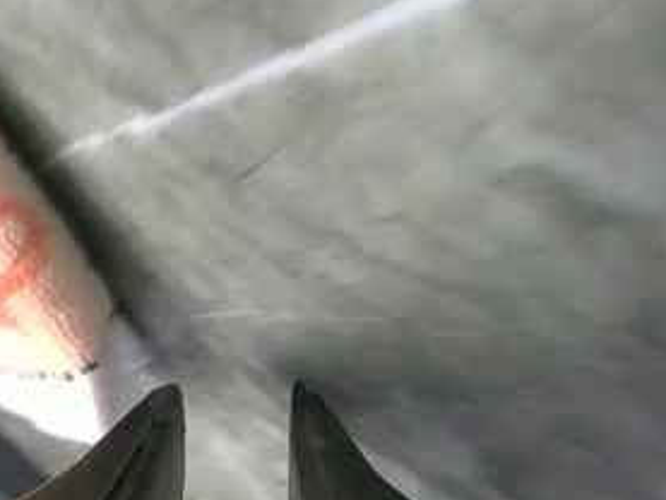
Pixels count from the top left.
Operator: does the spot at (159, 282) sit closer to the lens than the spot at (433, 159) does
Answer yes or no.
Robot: no
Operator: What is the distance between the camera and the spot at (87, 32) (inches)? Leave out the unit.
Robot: 4.6
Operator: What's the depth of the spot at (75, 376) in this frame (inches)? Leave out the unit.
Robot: 6.3
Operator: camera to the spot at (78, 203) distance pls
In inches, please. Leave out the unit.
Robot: 6.2
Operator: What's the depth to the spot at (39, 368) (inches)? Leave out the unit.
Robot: 6.4
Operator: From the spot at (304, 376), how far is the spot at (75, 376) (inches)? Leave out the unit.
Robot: 1.7
